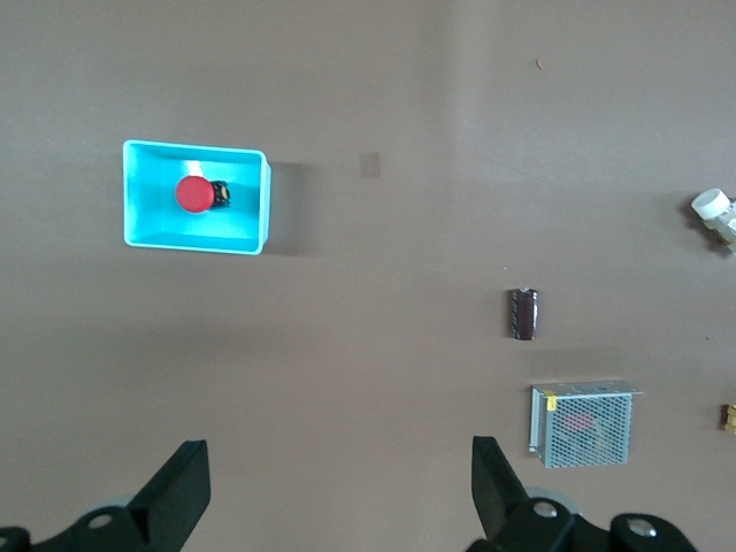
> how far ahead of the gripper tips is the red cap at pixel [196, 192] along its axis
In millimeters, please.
306 mm
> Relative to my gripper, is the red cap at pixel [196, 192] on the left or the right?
Left
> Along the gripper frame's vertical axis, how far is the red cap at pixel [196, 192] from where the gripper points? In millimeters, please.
Up by 127 mm
